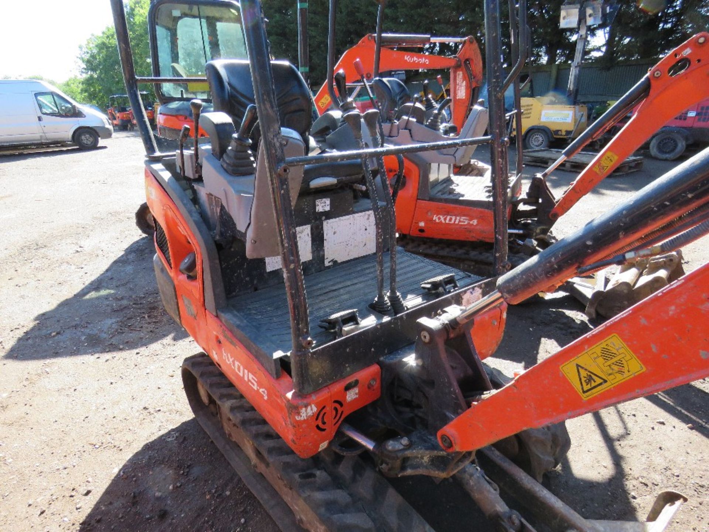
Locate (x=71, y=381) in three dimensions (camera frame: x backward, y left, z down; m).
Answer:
(-3.53, 2.15, 0.88)

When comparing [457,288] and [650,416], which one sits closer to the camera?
[457,288]

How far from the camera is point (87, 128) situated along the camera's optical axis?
15539mm

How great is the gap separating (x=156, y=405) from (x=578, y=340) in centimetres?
294

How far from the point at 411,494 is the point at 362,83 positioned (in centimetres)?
526

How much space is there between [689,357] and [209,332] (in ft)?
6.82

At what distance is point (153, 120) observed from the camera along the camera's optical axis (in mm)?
16172

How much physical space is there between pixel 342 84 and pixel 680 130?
37.3ft

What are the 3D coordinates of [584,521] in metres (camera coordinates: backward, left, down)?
(-1.78, -0.89, 0.98)

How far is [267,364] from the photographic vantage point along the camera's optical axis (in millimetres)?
1942

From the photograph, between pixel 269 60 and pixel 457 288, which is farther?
pixel 457 288

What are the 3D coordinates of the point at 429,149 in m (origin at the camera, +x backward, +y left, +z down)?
(-1.97, -0.32, -0.50)

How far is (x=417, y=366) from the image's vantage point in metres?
1.98

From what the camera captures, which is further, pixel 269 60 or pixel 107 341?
pixel 107 341

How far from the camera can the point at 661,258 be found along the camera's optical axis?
3.85 m

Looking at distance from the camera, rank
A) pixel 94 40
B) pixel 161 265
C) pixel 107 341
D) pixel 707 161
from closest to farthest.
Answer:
pixel 707 161, pixel 161 265, pixel 107 341, pixel 94 40

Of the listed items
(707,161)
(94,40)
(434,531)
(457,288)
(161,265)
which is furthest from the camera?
(94,40)

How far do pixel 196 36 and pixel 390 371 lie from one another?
20.0 feet

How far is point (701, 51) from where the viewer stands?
11.2 feet

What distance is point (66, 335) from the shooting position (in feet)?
13.7

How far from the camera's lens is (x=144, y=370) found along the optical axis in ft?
12.0

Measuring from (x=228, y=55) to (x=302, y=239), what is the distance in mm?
5086

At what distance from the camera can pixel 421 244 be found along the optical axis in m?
5.03
